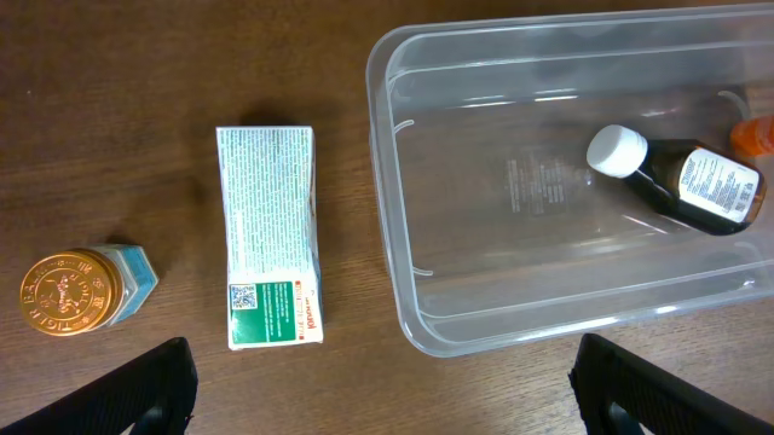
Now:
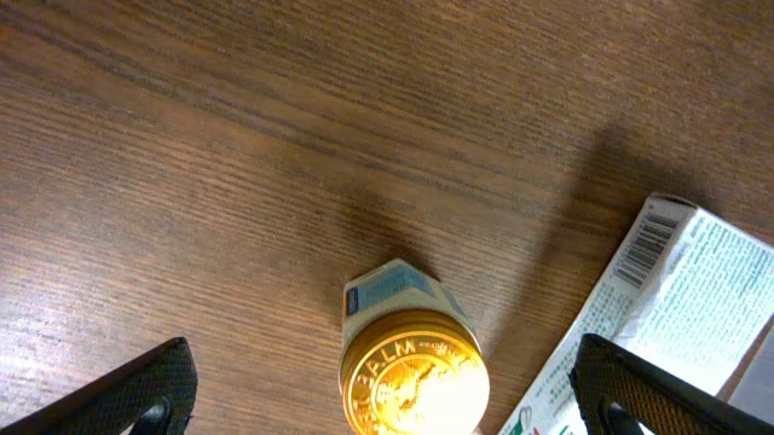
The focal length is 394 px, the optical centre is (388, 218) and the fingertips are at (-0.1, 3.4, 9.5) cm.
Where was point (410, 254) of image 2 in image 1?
[111, 238]
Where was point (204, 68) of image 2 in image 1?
out of view
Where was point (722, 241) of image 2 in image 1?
[241, 137]
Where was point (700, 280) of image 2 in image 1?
[242, 163]
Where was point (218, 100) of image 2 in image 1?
out of view
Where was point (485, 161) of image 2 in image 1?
[126, 165]
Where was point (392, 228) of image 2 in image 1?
[90, 229]
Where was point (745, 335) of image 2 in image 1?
[293, 179]
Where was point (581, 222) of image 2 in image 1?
[207, 170]
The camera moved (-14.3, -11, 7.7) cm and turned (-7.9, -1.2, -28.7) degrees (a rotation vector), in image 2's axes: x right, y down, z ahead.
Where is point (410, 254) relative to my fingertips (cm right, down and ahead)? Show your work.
Match in image 1: (111, 238)
Lens distortion: small
Corrected for the turn = (111, 238) rotated by (7.9, 1.2, 28.7) degrees = (154, 50)
Shift in x = 154 - 410 = -256 px
Pixels from centre = 154 - 388 = -234 px
Depth = (focal length * move right - pixels from centre * move ahead) / shift = (394 * (-14.3) - (-234) * 7.7) / (-256) = (-5634.2 - (-1801.8)) / (-256) = -3832.4 / (-256) = 15.0 cm
Right of the camera = (x - centre x) * depth / focal length = (410 - 388) * 15.0 / 394 = 0.8 cm
Down from the camera = (y - centre y) * depth / focal length = (254 - 218) * 15.0 / 394 = 1.4 cm
From the fingertips = (right, down, depth) - fingertips = (0.8, 1.4, 15.0) - (-0.1, 3.4, 9.5) = (0.9, -2.0, 5.5) cm
Would the fingertips close on that exact spot? no
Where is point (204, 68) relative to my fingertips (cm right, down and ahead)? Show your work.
Match in image 1: out of view, so can't triangulate
Estimated depth ~ 12.8 cm
Right of the camera = (x - centre x) * depth / focal length = (204 - 388) * 12.8 / 394 = -6.0 cm
Down from the camera = (y - centre y) * depth / focal length = (68 - 218) * 12.8 / 394 = -4.9 cm
From the fingertips = (right, down, depth) - fingertips = (-6.0, -4.9, 12.8) - (-0.1, 3.4, 9.5) = (-5.9, -8.3, 3.3) cm
Would the fingertips close on that exact spot? no
